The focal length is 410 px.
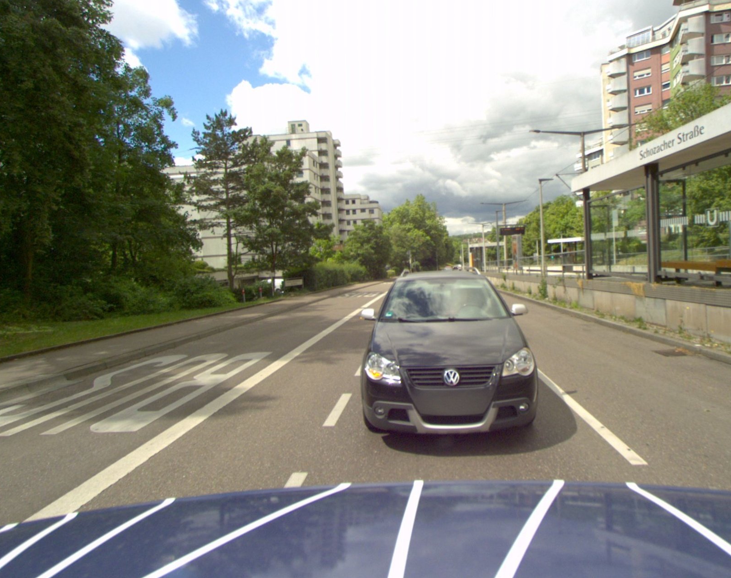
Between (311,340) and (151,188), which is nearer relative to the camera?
(311,340)

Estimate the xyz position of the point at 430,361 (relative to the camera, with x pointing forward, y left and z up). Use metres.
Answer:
(3.69, -0.61, -0.65)

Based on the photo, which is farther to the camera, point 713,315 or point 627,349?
point 627,349

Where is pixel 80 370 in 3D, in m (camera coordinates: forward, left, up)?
(7.95, 4.81, -1.38)

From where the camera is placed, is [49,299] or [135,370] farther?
[49,299]

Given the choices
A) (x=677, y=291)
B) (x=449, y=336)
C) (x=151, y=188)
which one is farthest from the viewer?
(x=151, y=188)

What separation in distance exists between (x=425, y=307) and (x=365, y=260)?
44.1 meters

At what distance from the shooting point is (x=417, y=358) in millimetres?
3677

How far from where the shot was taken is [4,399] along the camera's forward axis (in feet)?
20.6

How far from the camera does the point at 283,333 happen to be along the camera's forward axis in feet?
38.7

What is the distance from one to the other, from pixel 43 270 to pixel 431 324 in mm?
17937

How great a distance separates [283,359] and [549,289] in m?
11.2

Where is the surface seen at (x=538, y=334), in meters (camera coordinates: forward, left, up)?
(9.22, -4.06, -1.07)

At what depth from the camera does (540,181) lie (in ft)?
52.7

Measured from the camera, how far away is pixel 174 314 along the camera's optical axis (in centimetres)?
1718

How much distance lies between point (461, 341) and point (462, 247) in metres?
63.4

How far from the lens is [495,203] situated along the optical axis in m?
53.2

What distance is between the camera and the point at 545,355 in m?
7.15

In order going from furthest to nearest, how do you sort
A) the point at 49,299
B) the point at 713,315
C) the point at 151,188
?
the point at 151,188
the point at 49,299
the point at 713,315

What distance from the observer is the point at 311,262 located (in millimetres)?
28326

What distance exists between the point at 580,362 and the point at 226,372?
6068mm

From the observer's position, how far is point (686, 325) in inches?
274

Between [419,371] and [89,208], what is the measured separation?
1598cm
